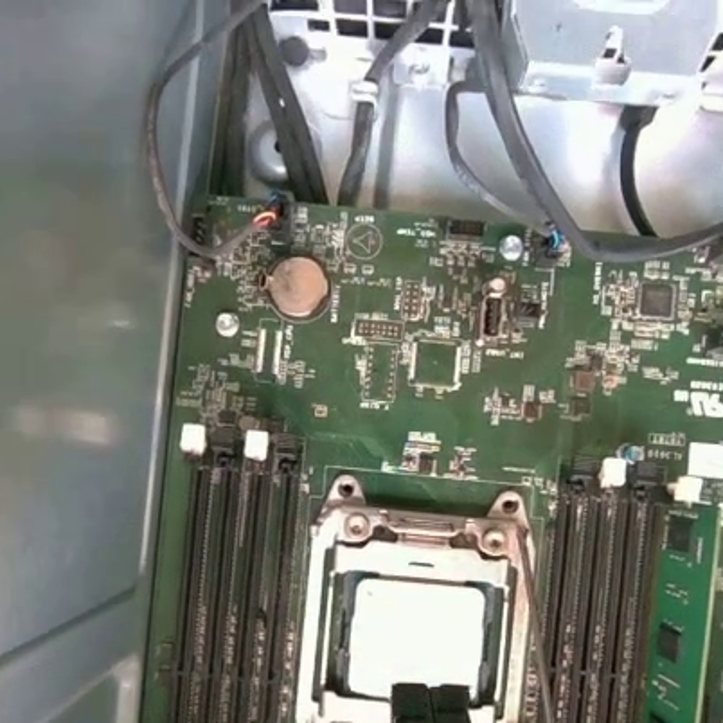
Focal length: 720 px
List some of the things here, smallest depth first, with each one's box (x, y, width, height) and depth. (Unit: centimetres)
black cable: [444, 81, 103, 151]; 19.4 cm
black cable: [144, 0, 122, 259]; 20.3 cm
black cable: [338, 0, 110, 207]; 24.7 cm
black cable: [619, 106, 39, 131]; 25.0 cm
black cable: [248, 7, 81, 196]; 25.3 cm

